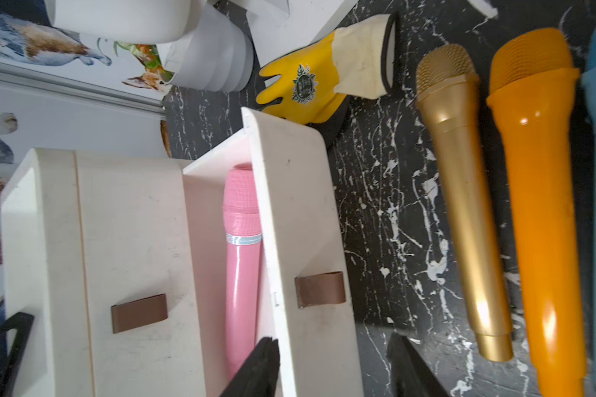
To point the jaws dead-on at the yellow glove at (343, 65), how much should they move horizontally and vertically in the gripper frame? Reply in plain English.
Adjust 0.007 m to the right and 0.093 m up.

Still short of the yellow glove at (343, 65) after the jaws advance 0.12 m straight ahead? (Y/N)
Y

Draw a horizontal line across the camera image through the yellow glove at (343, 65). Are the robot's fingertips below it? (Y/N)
Y.

